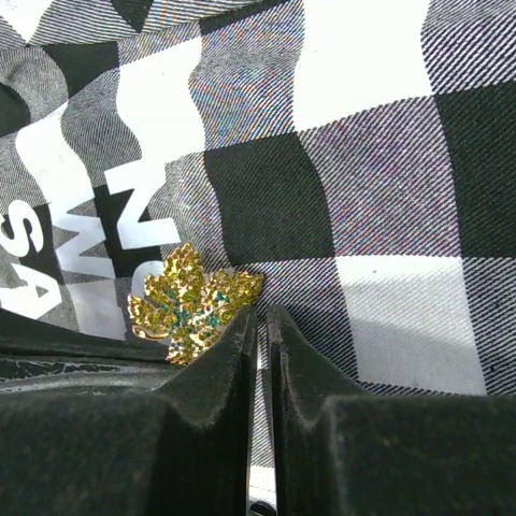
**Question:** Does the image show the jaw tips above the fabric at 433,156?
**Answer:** No.

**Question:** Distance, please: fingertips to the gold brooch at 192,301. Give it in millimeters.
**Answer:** 23 millimeters, roughly.

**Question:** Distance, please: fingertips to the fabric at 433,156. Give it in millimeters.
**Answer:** 71 millimeters, roughly.

